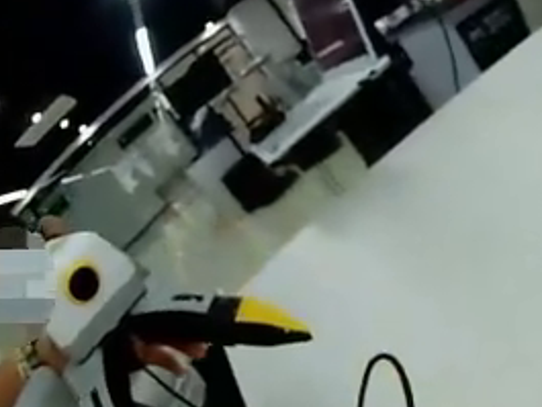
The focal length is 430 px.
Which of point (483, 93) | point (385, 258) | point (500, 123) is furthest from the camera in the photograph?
point (483, 93)

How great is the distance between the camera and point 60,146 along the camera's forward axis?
5260mm

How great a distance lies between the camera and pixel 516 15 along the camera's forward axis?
180.1 centimetres

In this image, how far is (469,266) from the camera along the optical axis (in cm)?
31.2

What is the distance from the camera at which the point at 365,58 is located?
2.266ft

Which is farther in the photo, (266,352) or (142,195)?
(142,195)

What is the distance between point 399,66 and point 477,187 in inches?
15.89

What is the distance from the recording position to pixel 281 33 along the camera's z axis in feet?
16.819

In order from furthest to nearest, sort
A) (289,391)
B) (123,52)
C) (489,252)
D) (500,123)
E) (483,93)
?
(123,52) > (483,93) > (500,123) > (289,391) > (489,252)

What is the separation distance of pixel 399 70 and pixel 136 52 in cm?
488.3

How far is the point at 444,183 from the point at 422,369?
0.246 m

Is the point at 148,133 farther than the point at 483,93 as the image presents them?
Yes

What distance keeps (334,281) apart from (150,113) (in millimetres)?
5321

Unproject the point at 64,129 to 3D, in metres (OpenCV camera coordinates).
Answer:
(-2.818, -0.934, 5.256)

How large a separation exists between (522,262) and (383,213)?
0.739ft

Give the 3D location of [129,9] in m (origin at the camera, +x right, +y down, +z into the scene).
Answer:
(-1.552, -1.888, 3.932)

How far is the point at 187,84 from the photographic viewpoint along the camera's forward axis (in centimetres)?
371.7

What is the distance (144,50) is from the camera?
489.4 cm

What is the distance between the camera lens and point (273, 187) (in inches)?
152.63

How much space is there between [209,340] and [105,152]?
17.919ft

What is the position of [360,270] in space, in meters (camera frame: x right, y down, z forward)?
(0.089, 0.068, 0.425)

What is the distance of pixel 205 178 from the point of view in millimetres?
3902

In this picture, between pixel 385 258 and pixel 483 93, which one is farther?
pixel 483 93
